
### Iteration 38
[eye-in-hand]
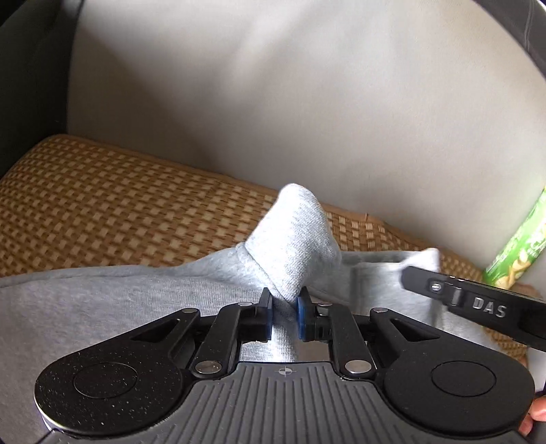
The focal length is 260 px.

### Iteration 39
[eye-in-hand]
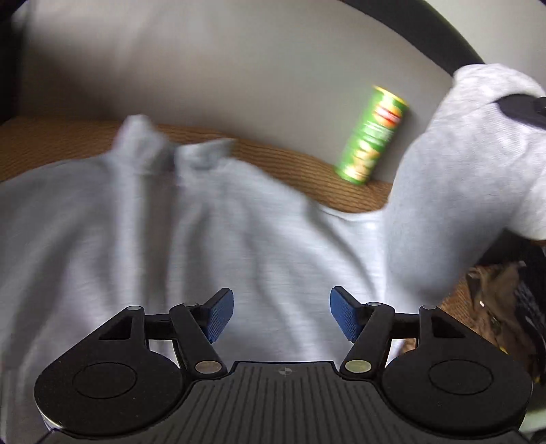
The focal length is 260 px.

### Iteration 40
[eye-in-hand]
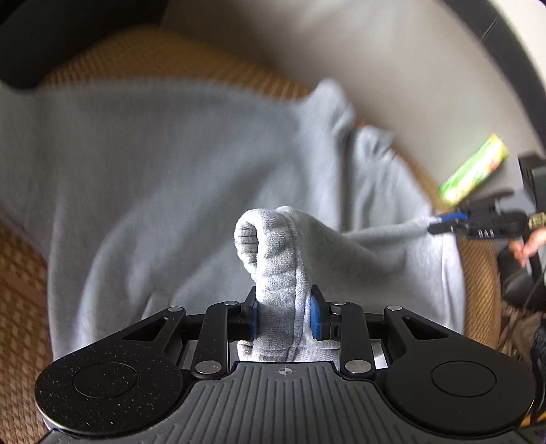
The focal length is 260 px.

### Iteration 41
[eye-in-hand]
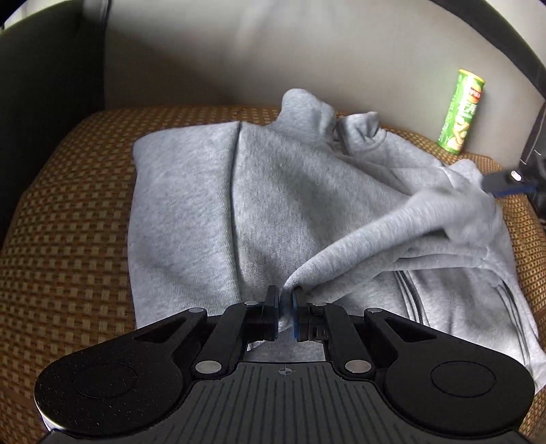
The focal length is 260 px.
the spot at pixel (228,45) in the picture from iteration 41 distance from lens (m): 0.376
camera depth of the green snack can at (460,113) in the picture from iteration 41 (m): 0.487
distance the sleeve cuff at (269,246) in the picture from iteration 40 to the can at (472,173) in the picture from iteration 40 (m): 0.583
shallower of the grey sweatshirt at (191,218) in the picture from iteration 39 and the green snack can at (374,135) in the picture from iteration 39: grey sweatshirt
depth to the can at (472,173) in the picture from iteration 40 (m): 0.461
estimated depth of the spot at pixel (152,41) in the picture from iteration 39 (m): 0.286
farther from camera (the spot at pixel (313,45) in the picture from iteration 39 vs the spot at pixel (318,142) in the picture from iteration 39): spot at pixel (318,142) in the picture from iteration 39
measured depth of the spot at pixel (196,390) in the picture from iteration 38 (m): 0.049
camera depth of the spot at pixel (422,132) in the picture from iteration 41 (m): 0.585
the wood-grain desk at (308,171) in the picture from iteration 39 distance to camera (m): 0.494
